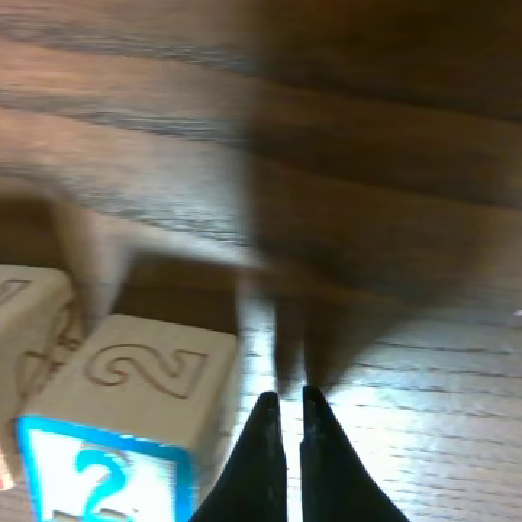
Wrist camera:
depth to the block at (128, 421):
7.4 centimetres
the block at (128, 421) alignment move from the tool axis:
left 2.3 centimetres, up 1.7 centimetres
